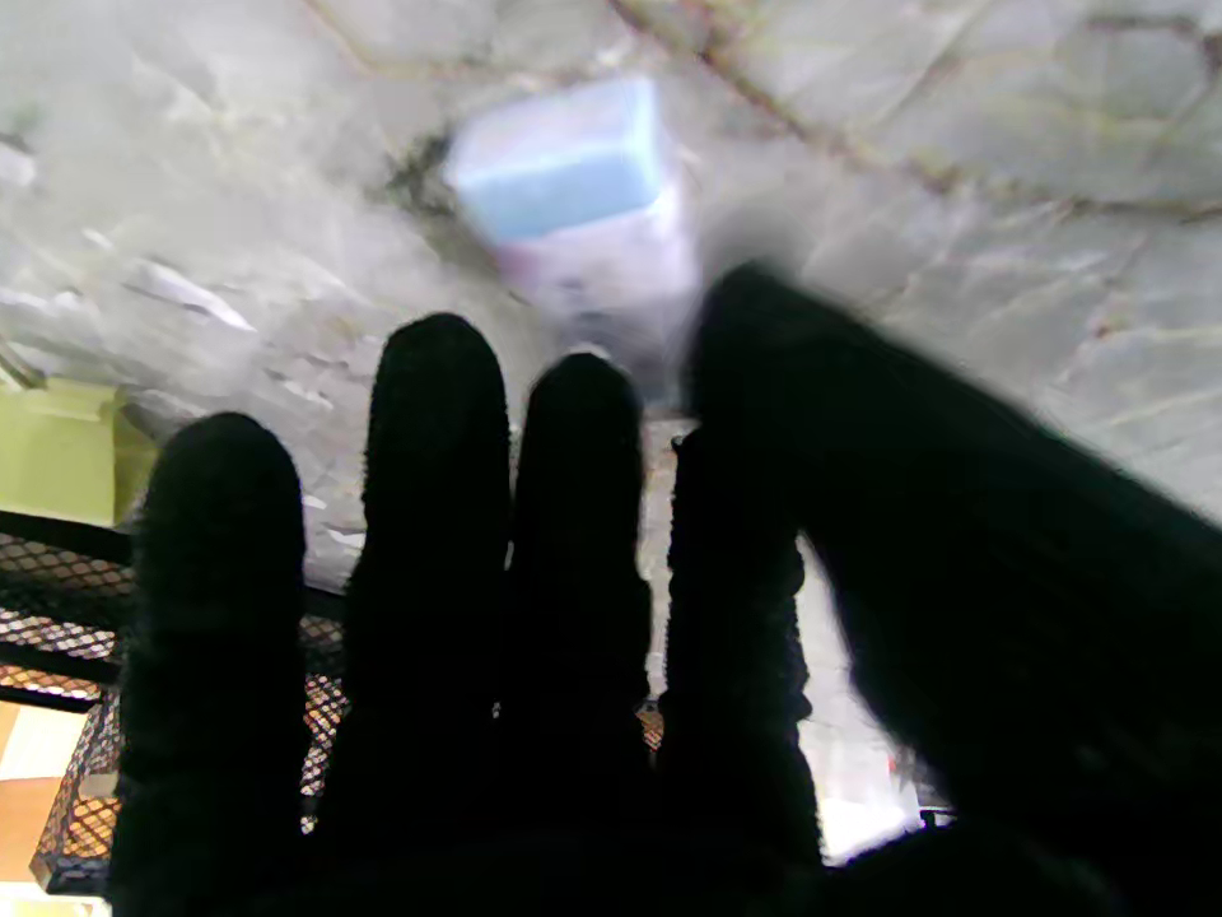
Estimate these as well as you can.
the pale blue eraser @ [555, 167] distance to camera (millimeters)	73
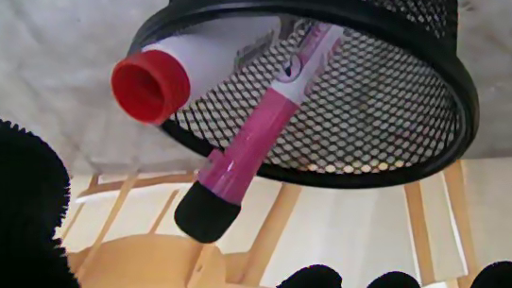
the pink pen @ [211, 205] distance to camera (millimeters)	153
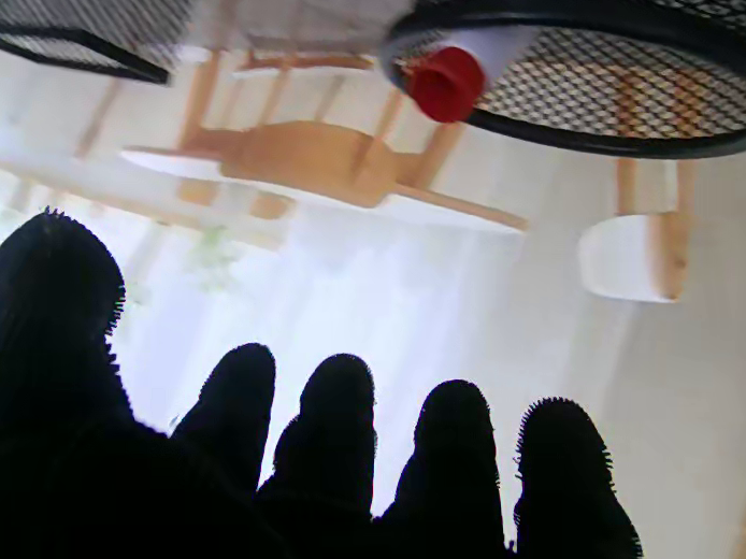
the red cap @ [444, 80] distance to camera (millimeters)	115
